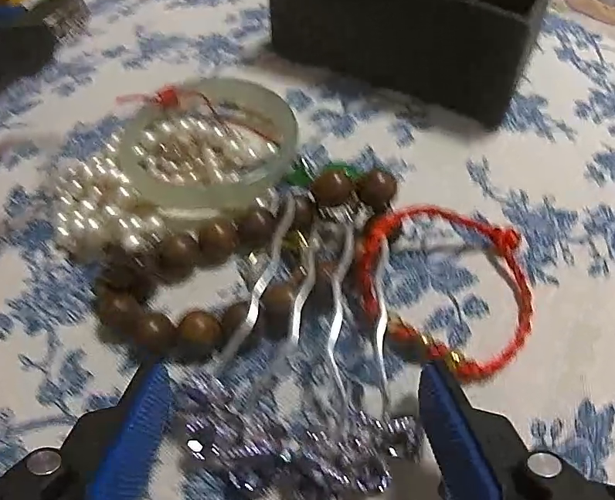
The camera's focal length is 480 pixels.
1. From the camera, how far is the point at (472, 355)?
13.6 centimetres
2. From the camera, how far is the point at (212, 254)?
15.5 centimetres
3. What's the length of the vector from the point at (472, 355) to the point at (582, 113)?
16.5 centimetres
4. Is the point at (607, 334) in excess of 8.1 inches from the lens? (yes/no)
no
